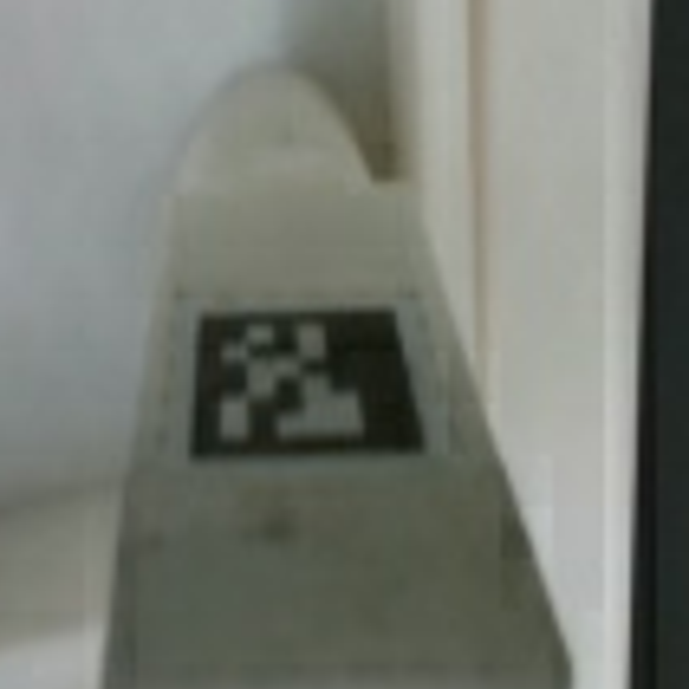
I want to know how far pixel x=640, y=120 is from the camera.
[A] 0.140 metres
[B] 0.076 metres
[A]
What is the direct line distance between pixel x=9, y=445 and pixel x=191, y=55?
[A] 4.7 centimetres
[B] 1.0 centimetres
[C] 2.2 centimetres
[A]
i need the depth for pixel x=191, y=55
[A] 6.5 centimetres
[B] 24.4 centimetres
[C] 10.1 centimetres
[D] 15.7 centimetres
[D]
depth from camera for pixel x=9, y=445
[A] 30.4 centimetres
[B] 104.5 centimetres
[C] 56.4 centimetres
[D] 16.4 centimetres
[D]
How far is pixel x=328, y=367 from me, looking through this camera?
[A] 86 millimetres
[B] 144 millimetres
[A]
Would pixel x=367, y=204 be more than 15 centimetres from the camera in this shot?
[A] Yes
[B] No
[B]
